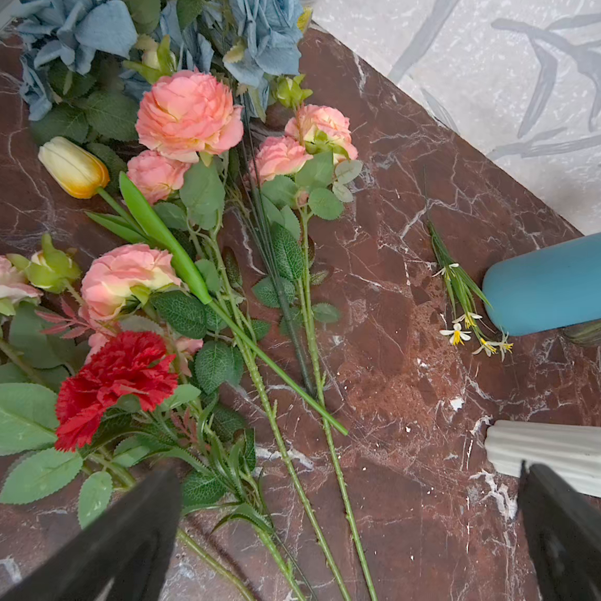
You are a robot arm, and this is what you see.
Should a rope on the red bloom at pixel 129,366 be pulled leftwards to centre it in the frame?
Answer:
no
Which side edge of the image does the green stem at pixel 304,282 manage to be nearer to than the red bloom at pixel 129,366, right or left?
Answer:
right
If the photo were rotated 90 degrees counterclockwise, would the yellow tulip at pixel 80,173 appear above or below the green stem at pixel 304,282?
Answer:
below
